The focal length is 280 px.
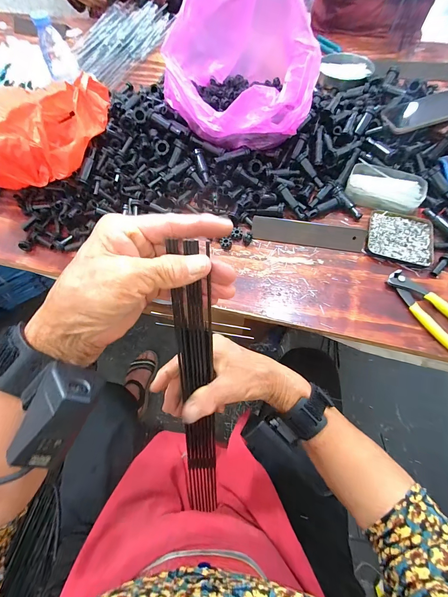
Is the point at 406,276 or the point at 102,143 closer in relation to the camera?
the point at 406,276

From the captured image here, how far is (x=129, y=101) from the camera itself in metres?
0.53

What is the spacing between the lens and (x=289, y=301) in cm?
41.1

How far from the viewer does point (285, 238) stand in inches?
18.08

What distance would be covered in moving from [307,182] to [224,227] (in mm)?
358

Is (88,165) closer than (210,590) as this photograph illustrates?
No

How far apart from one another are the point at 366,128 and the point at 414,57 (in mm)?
497

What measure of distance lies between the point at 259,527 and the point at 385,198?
537 millimetres

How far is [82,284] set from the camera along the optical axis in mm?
175

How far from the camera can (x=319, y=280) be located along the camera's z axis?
426mm

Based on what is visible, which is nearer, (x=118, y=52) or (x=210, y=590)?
(x=210, y=590)

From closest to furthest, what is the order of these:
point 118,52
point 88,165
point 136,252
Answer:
point 136,252
point 88,165
point 118,52

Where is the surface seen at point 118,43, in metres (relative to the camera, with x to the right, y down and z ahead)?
(-0.281, -0.678, 0.741)

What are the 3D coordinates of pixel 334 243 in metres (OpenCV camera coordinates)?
(0.178, -0.089, 0.446)

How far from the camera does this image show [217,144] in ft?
1.58

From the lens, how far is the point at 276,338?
3.362ft

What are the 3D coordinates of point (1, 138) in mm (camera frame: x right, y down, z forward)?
(-290, -209, 363)

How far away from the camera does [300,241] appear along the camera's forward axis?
0.46 m

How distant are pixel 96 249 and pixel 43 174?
1.133 ft

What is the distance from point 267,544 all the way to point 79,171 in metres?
0.62

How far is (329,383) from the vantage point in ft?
1.67

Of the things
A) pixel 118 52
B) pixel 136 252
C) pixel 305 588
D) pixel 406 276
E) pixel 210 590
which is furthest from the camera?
pixel 118 52

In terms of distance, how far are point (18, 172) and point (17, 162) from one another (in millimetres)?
14
